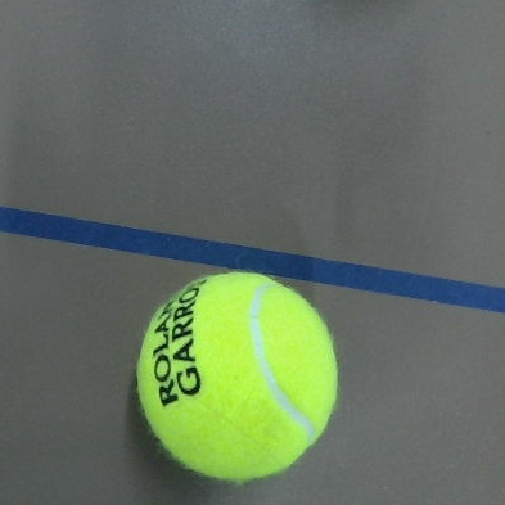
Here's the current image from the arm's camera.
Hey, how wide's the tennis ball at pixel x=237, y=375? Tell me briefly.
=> About 2.6 inches across.
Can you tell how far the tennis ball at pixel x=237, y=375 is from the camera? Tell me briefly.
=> I'd estimate 7.0 inches.
